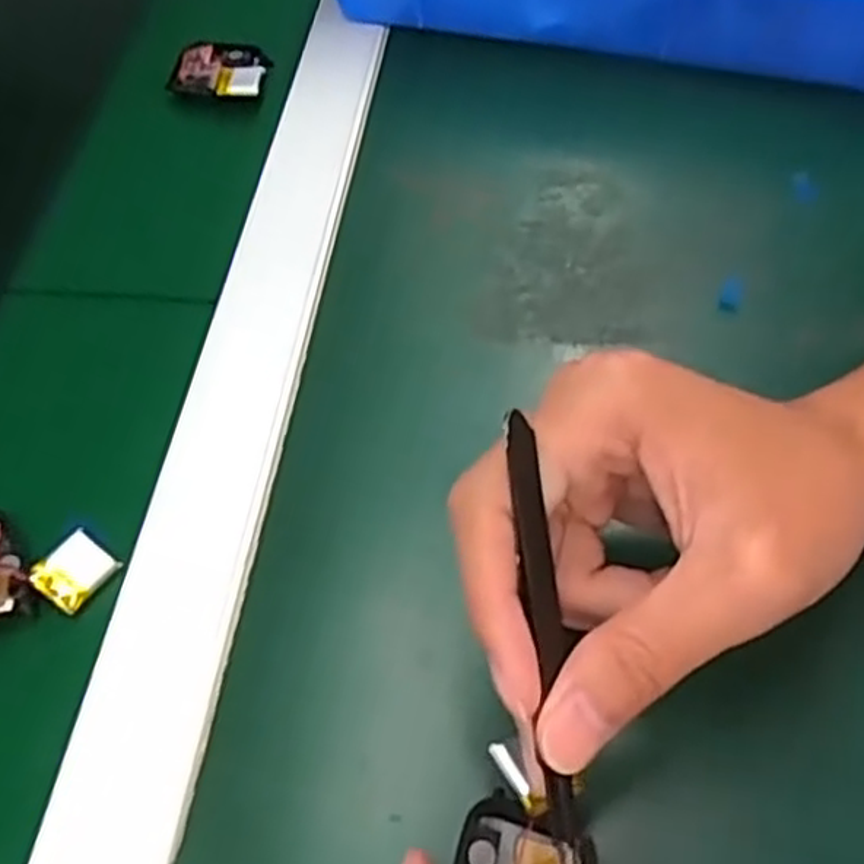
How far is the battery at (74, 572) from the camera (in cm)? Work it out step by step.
Edges: (45, 599), (100, 544)
Actual size ≈ 2.6 cm
Apparent size = sqrt((100 - 45)^2 + (599 - 544)^2) = 78 px
Focal length ≈ 910 px
Distance from the camera = focal length * actual size / apparent size = 910 * 2.6 / 78 = 30.3 cm
